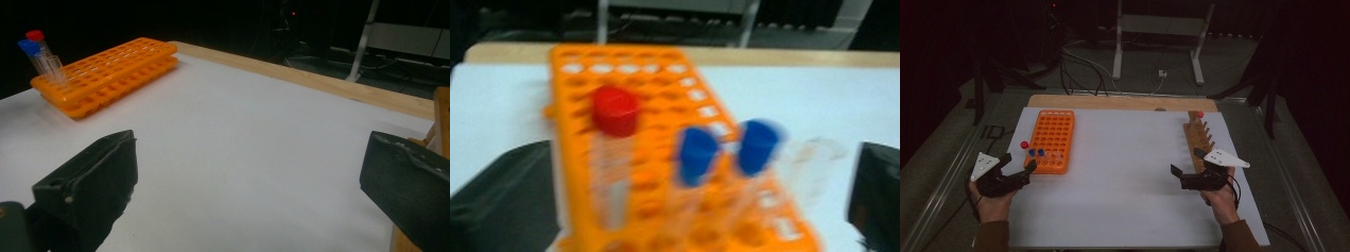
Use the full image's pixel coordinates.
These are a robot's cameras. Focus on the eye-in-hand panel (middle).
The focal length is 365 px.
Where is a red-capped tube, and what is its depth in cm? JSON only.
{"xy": [614, 112], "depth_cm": 13.1}
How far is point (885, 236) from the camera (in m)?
0.079
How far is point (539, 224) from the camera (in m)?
0.084
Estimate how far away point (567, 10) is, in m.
2.015
